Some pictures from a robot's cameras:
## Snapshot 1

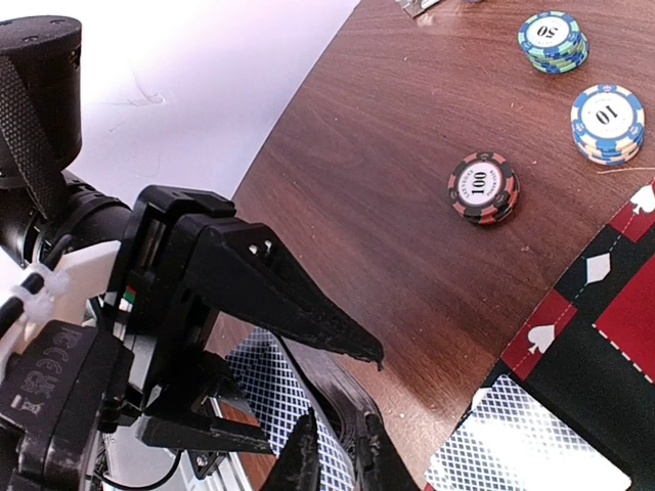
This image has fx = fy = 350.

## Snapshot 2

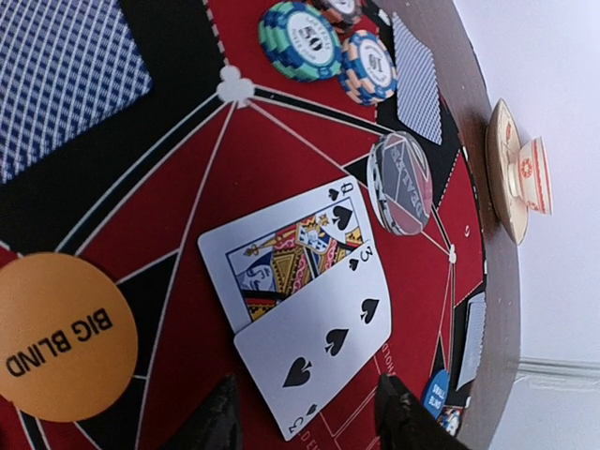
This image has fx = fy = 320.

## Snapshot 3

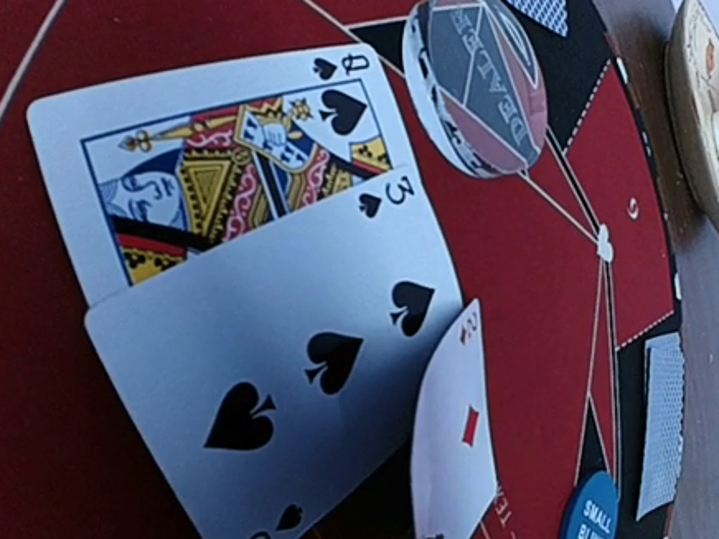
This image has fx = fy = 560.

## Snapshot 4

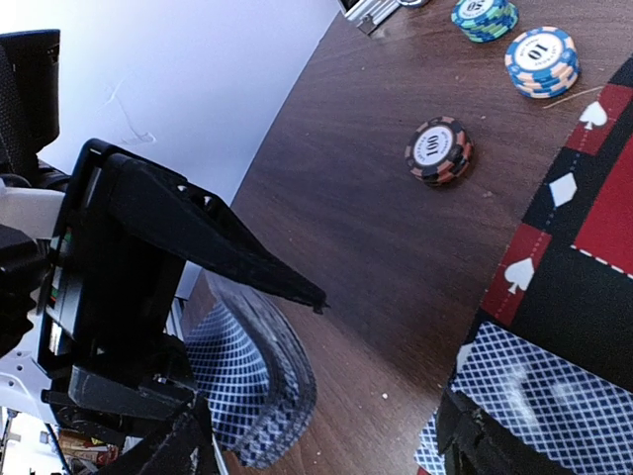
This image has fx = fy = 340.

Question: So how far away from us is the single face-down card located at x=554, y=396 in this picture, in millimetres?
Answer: 92 mm.

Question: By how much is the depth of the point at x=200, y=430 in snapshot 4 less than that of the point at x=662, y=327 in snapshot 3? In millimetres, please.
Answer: 179 mm.

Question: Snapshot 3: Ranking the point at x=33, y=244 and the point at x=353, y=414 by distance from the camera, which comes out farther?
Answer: The point at x=353, y=414.

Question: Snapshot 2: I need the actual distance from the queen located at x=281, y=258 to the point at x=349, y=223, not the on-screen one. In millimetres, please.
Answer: 42 mm.

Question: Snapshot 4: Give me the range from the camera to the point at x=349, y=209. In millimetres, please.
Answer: 233 mm.

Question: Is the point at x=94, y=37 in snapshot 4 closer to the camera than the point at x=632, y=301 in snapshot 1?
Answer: Nope.

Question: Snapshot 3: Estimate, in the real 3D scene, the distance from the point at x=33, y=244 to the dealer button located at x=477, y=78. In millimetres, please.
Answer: 123 mm.

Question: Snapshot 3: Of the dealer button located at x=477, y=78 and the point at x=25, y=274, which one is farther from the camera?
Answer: The dealer button located at x=477, y=78.

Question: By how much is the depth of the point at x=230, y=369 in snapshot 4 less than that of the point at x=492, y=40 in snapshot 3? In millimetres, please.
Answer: 51 mm.

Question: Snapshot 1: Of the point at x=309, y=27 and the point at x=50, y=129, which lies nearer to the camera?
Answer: The point at x=50, y=129.

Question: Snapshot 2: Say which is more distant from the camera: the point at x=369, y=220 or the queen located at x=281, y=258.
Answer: The point at x=369, y=220.

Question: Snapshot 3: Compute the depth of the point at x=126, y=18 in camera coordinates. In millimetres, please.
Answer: 92 mm.

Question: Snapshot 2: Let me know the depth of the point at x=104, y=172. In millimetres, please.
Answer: 78 mm.

